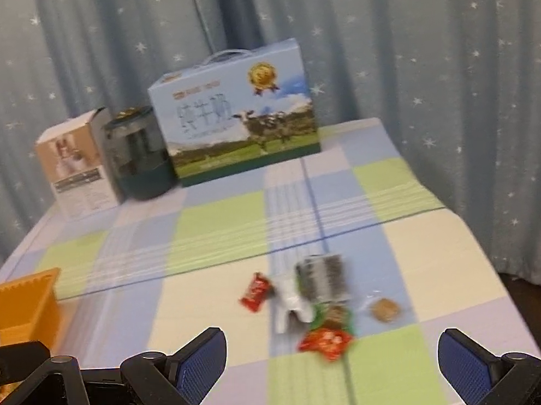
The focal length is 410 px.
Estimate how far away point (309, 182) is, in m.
0.659
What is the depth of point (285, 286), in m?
0.436
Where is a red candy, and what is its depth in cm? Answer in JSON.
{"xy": [332, 343], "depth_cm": 37.1}
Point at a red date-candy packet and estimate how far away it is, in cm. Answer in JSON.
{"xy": [253, 298], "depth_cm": 44.7}
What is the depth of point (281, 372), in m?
0.371
